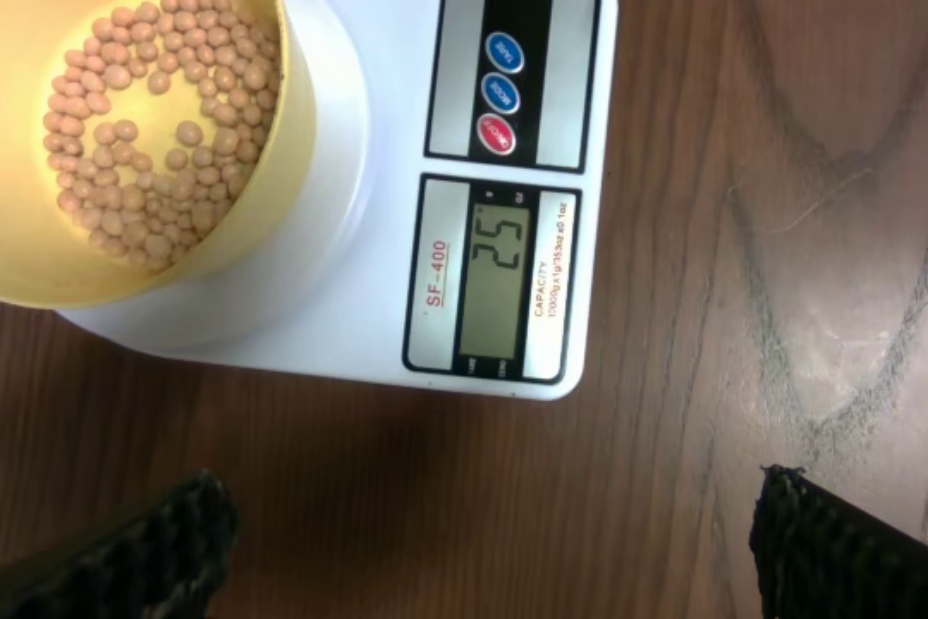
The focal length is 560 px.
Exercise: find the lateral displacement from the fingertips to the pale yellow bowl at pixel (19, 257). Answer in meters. It comes to 0.135 m left.
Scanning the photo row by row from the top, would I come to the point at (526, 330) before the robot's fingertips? Yes.
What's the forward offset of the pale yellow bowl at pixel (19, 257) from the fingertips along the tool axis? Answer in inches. 3.0 in or so.
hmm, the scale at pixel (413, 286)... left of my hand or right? Easy: left.
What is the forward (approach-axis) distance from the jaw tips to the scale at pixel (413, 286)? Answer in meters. 0.108 m forward.
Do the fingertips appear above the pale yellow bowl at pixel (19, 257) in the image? No.
